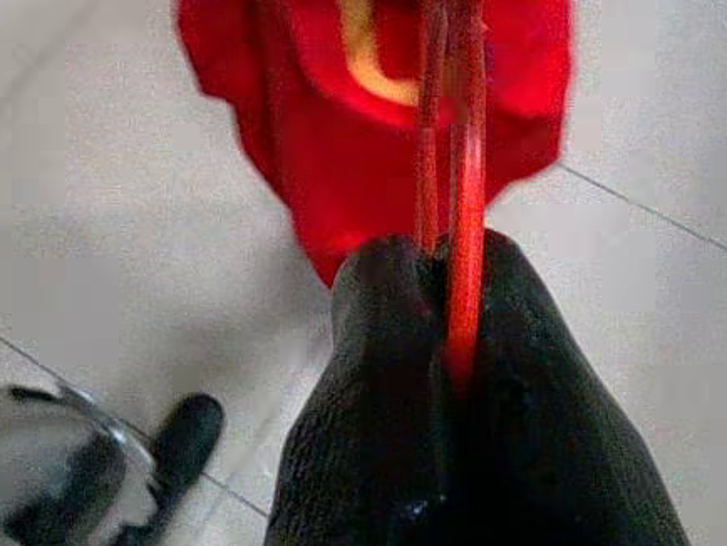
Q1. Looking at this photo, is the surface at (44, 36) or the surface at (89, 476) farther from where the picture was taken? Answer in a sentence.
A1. The surface at (44, 36) is further.

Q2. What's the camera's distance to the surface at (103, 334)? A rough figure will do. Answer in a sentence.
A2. I'd estimate 811 mm.

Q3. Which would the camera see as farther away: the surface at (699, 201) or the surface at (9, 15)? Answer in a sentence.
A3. The surface at (9, 15) is further away.

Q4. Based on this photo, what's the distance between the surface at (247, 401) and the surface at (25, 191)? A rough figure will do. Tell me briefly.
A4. Estimated: 403 mm.

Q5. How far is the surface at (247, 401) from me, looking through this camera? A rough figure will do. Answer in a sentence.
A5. The surface at (247, 401) sits about 778 mm away.

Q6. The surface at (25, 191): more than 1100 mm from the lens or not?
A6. No

